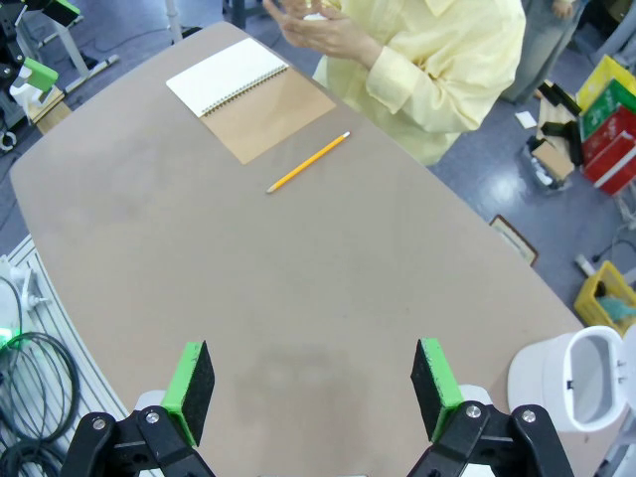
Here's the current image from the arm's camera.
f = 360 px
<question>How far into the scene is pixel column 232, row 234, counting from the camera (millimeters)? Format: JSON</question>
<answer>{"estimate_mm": 520}</answer>
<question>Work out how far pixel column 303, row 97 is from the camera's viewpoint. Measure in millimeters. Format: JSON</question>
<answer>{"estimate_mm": 624}</answer>
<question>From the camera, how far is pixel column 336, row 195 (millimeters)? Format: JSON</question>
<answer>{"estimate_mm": 553}</answer>
